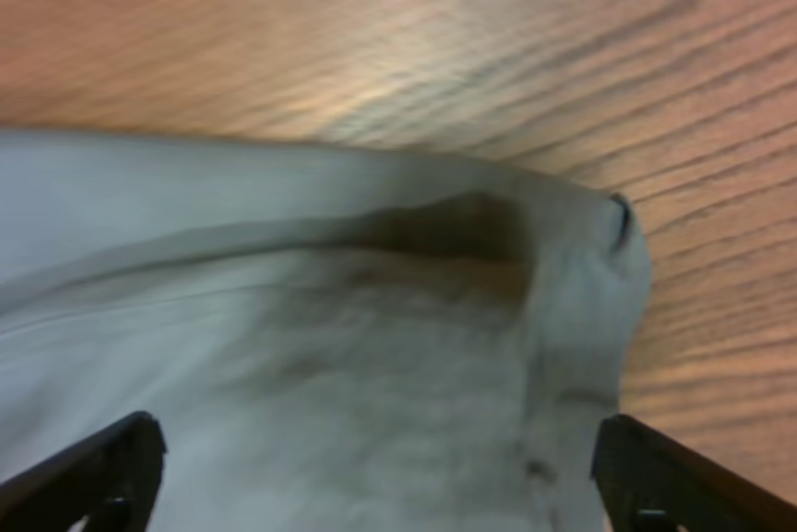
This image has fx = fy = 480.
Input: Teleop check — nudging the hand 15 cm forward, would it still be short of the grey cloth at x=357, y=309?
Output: No.
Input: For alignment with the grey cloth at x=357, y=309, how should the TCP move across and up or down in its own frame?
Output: 0.8 cm to the left; 2.1 cm down.
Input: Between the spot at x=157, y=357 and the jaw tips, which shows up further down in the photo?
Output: The jaw tips.
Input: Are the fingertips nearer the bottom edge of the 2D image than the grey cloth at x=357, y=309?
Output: Yes.
